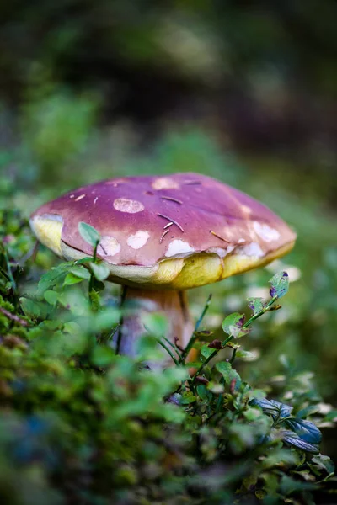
- How wide must the gripper open to fit around the mushroom stem at (157, 305)?
- approx. 3.9 cm
- For a 8.2 cm opening, is the mushroom at (164, 239) narrow enough?
- no
- How much distance separates the camera from the mushroom stem at (157, 305)?
- approx. 36.1 cm
